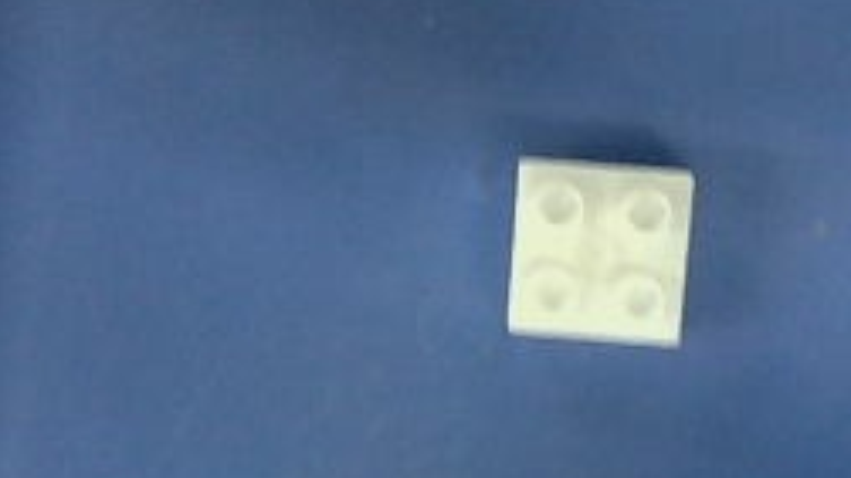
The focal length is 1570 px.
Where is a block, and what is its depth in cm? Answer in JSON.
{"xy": [601, 228], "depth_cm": 28.7}
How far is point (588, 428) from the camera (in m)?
0.314
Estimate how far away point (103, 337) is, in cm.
31.2
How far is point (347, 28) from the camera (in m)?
0.301
